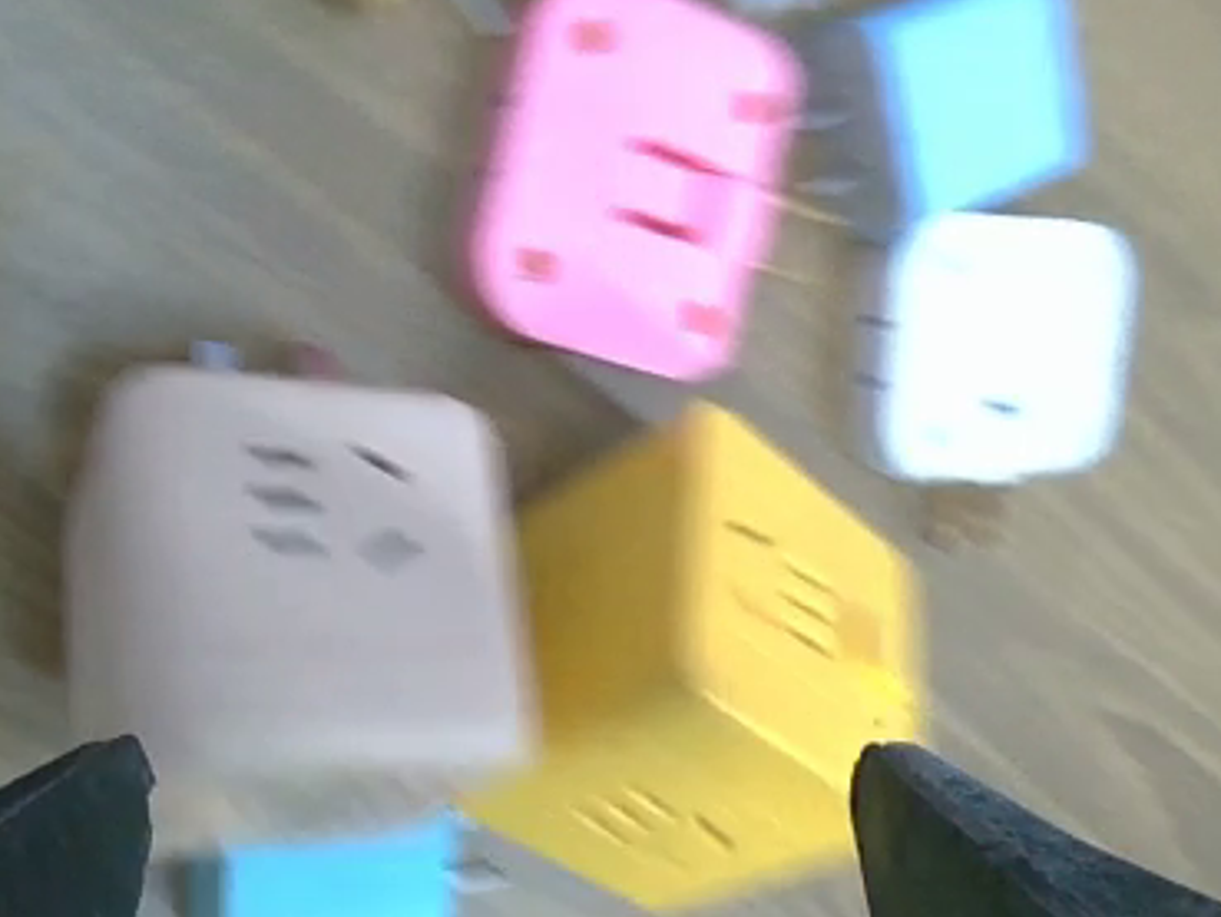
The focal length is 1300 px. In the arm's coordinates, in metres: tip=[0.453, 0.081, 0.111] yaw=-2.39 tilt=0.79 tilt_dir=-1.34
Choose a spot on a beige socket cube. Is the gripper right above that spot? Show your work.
Beige socket cube: at (289, 547)
Going straight down, the gripper lands at: (420, 709)
Gap right in the image: about -0.013 m
Gap up in the image: about 0.021 m
Image right, in the arm's axes = (cos(yaw), sin(yaw)) = (cos(-2.39), sin(-2.39)) = (-0.731, -0.683)
Image up, in the arm's axes = (-sin(yaw), cos(yaw)) = (0.683, -0.731)
Move = gap right * image right + gap up * image up = -0.013 * (-0.731, -0.683) + 0.021 * (0.683, -0.731) = (0.024, -0.006) m
Target = tip + move = (0.453, 0.081) + (0.024, -0.006) = (0.477, 0.075) m
Distance to move = sqrt(0.024^2 + (-0.006)^2) = 0.025 m
Lined up (within 0.02 m)? 0.025 >= 0.02, so no
